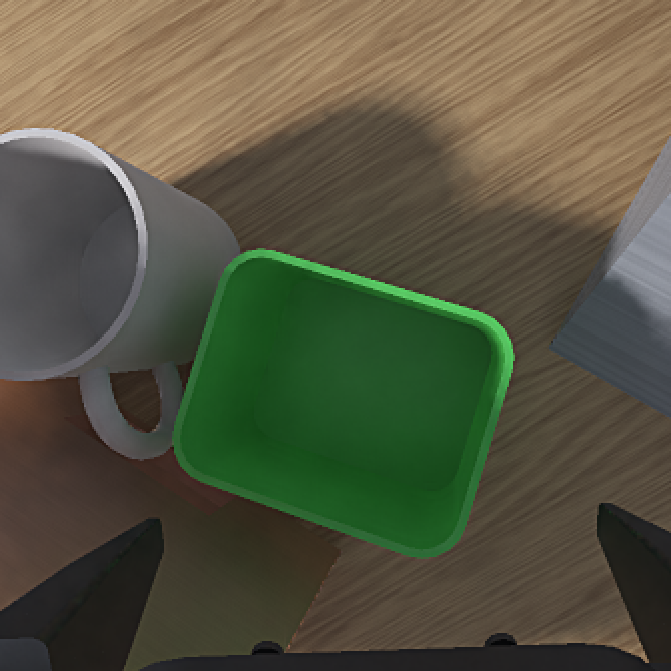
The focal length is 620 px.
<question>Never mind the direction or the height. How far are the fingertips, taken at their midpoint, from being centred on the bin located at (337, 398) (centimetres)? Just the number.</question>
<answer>3</answer>
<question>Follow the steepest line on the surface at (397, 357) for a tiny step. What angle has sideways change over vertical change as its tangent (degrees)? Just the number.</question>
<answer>90</answer>
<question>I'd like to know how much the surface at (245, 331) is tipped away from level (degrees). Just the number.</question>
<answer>90</answer>
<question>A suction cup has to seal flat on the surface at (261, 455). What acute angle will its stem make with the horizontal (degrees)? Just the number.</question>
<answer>0</answer>
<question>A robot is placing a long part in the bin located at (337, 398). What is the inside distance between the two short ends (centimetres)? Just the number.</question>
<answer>10</answer>
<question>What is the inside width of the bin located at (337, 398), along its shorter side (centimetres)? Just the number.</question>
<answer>8</answer>
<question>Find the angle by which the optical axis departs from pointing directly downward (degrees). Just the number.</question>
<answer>11</answer>
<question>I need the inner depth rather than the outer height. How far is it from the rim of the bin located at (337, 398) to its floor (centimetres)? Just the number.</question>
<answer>8</answer>
